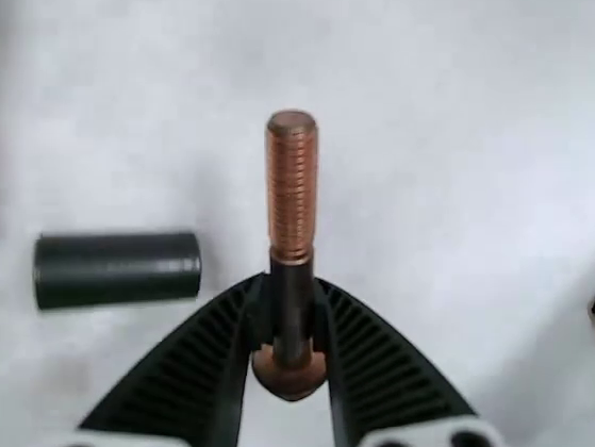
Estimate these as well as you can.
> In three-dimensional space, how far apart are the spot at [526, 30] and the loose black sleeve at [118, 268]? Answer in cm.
approx 13.0 cm
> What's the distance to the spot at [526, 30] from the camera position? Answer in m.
The depth is 0.139 m.
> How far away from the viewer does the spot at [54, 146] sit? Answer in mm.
112 mm, roughly.
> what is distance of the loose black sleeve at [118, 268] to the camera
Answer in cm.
Depth: 11.5 cm.
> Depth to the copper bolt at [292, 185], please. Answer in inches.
The camera is 3.9 in from the copper bolt at [292, 185].
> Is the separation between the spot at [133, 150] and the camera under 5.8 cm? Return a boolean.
False
